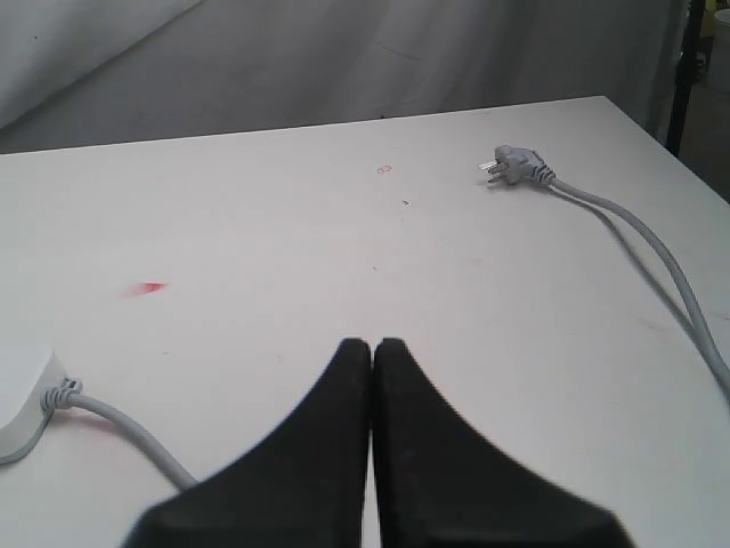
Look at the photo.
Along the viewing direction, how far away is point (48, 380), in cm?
approx. 33.3 cm
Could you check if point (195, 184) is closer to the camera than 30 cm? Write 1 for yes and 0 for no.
0
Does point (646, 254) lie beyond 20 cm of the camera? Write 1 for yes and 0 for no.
1
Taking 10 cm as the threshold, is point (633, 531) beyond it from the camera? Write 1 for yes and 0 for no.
1
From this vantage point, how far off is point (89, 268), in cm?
approx. 46.0 cm
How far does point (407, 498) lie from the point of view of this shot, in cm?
approx. 6.0 cm
